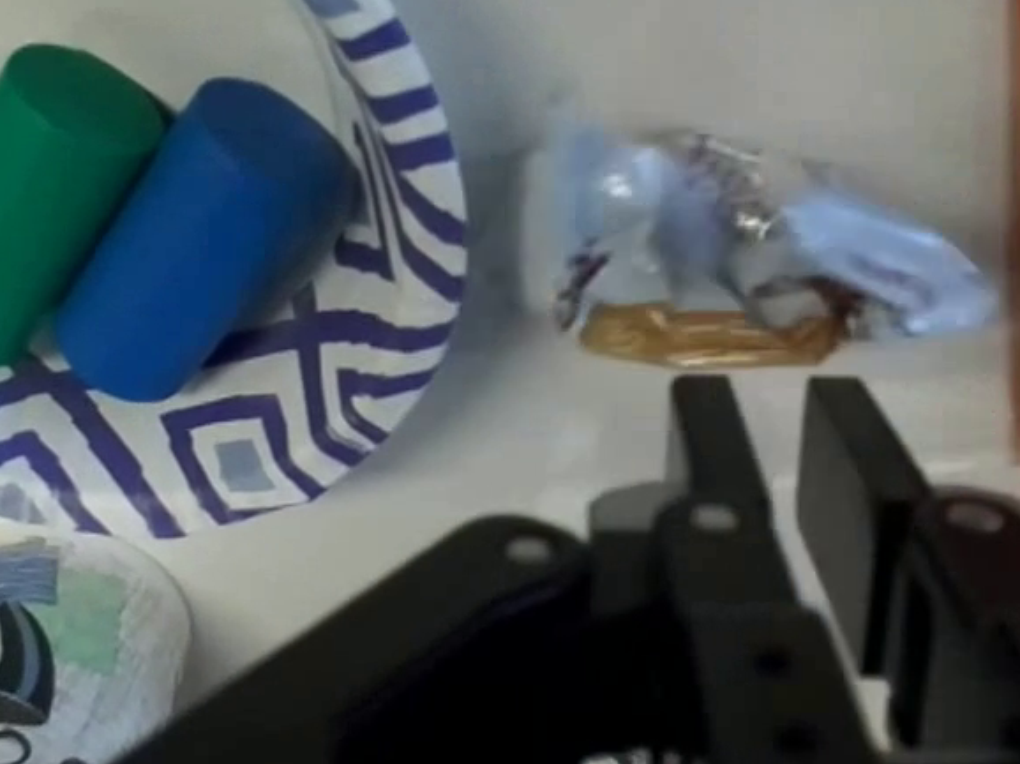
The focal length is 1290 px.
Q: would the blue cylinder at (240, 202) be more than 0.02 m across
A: yes
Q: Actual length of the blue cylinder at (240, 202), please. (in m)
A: 0.067 m
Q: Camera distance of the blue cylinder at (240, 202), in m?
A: 0.223 m
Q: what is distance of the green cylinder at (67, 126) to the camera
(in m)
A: 0.220 m
